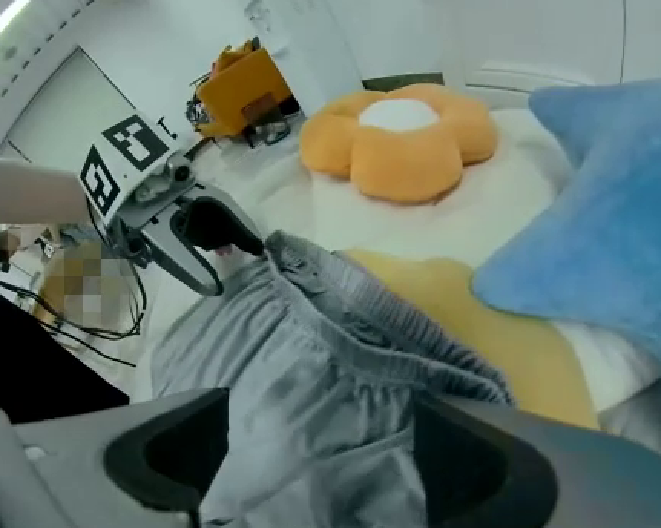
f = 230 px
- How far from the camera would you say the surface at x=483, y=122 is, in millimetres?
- 262 millimetres
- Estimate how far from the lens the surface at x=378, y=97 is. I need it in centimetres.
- 36.6 centimetres
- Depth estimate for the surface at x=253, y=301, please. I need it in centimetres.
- 20.0 centimetres
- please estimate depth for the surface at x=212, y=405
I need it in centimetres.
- 6.4 centimetres
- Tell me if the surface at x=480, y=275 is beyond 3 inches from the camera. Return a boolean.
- True
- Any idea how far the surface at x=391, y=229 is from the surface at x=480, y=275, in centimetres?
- 12.9 centimetres
